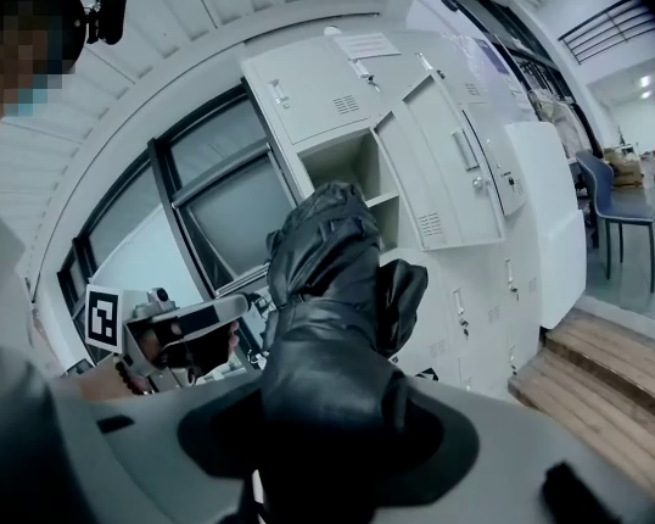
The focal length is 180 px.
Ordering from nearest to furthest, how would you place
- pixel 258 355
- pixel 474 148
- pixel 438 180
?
pixel 474 148
pixel 438 180
pixel 258 355

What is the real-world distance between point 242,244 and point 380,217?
106.5 cm

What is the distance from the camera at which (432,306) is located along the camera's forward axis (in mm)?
564

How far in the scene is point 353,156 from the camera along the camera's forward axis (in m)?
0.78

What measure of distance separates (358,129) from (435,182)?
0.919 ft

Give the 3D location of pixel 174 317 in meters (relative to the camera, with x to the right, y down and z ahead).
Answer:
(-0.149, 0.051, 0.143)

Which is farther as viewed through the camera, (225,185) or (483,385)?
(225,185)

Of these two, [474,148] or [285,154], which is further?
[285,154]

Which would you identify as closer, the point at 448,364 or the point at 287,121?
the point at 287,121

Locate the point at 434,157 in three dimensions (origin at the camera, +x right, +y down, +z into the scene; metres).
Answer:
(0.264, -0.264, 0.397)

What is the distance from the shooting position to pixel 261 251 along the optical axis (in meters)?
1.40

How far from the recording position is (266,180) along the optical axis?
1302 mm

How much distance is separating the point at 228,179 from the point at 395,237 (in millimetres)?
1286

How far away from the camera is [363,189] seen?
888 mm

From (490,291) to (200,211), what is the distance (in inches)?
73.85

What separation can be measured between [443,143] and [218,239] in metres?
1.53

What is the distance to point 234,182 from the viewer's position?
1283 millimetres

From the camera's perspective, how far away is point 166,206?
1117 millimetres

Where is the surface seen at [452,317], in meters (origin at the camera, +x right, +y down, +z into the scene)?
(0.450, 0.191, 0.570)

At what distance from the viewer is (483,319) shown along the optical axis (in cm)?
57.6

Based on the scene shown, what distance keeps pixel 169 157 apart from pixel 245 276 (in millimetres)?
1382

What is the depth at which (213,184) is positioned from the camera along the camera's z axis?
125.1 centimetres

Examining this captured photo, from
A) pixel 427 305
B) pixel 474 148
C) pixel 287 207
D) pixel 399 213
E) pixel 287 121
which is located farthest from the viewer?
pixel 287 207
